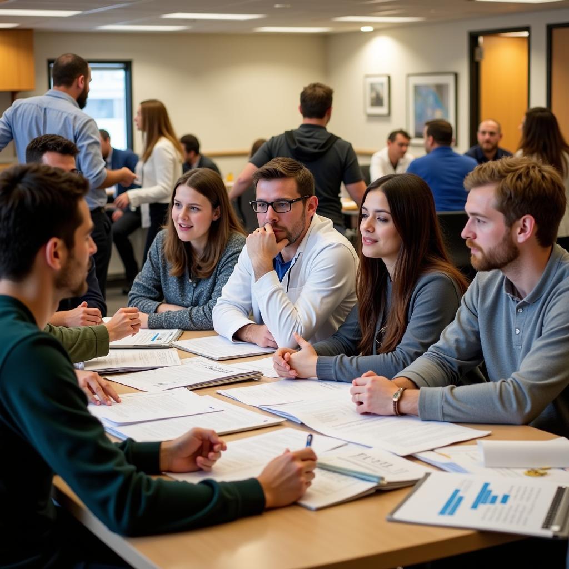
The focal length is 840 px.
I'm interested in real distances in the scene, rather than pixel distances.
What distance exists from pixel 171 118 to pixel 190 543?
9.32 meters

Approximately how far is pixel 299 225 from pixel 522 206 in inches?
40.2

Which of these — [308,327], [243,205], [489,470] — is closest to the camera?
[489,470]

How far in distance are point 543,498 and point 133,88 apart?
363 inches

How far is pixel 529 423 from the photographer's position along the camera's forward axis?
6.87 ft

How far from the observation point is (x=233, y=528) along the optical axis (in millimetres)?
1422

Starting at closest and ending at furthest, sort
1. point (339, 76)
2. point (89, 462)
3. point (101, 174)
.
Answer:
point (89, 462)
point (101, 174)
point (339, 76)

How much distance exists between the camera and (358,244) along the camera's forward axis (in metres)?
3.22

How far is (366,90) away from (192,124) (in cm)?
226

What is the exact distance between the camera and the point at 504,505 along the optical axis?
1481 mm

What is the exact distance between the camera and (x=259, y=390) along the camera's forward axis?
223 cm

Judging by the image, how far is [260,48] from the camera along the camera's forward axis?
1088cm

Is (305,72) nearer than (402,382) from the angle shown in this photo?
No

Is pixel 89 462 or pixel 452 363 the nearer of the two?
pixel 89 462

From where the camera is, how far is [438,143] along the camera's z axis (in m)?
6.04

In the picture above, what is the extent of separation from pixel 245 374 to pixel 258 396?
20 cm

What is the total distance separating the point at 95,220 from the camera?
4.55 meters

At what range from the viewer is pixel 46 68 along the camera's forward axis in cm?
945

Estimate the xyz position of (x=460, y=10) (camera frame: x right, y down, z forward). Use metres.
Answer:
(1.70, -2.65, 8.15)

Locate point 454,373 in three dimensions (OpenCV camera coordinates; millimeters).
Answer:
(448, 236, 2223)

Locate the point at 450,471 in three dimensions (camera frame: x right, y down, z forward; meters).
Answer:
(0.33, 0.37, 1.66)

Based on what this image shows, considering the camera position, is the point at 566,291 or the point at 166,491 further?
the point at 566,291

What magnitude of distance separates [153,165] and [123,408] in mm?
4549
